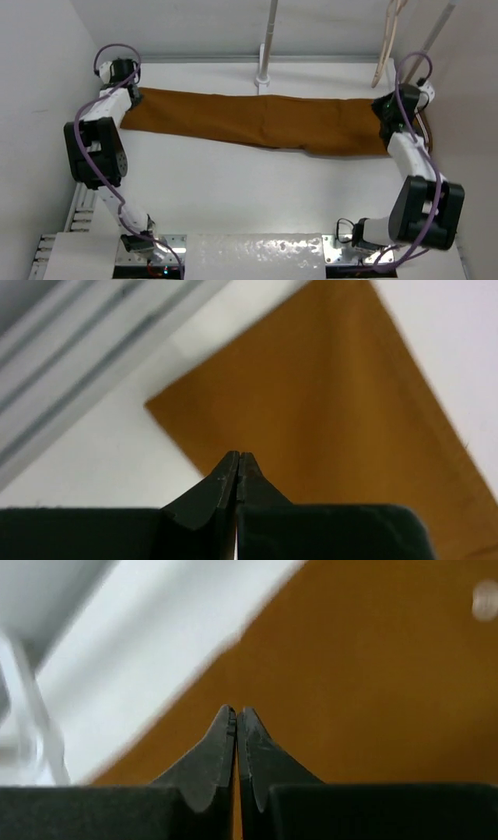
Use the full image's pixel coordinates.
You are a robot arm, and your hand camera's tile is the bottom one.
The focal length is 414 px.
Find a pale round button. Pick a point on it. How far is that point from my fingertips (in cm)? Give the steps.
Where the fingertips would meet: pixel (233, 717), depth: about 14.9 cm
Pale round button: pixel (486, 600), depth: about 25.7 cm
Forward = object depth - fingertip depth = 25.7 - 14.9 = 10.8 cm
Right of the fingertips: about 15.8 cm
Down from the fingertips: about -5.6 cm
Straight-line distance = sqrt(forward^2 + right^2 + down^2) = sqrt(10.8^2 + 15.8^2 + (-5.6)^2) = 19.9 cm
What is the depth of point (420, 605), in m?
0.28
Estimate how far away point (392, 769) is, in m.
0.28
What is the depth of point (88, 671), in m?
0.49
